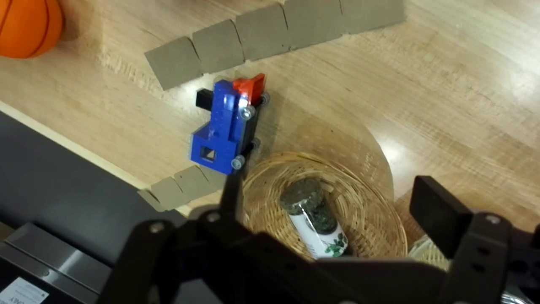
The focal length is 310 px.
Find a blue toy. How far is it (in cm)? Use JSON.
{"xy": [222, 138], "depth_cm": 30.8}
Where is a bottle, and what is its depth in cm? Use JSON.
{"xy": [302, 202], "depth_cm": 33.0}
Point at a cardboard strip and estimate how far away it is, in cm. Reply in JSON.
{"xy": [261, 24], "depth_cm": 29.9}
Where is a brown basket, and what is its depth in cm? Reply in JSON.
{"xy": [366, 215], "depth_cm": 36.1}
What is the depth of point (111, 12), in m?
0.334
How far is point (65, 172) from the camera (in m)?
1.896
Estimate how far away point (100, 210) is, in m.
1.975
